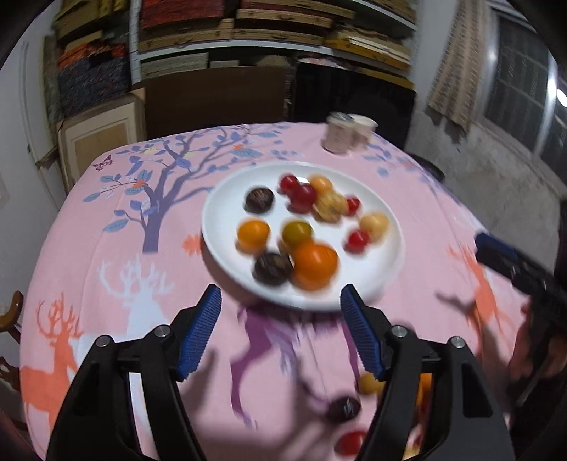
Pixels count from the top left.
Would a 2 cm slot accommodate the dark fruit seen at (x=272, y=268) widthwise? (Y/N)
N
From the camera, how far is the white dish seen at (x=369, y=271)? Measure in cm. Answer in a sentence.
The depth is 24.0 cm.
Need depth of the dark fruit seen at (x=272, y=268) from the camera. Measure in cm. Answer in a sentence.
That's 20.5 cm.
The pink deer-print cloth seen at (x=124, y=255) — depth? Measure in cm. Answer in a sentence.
It's about 22.8 cm away.
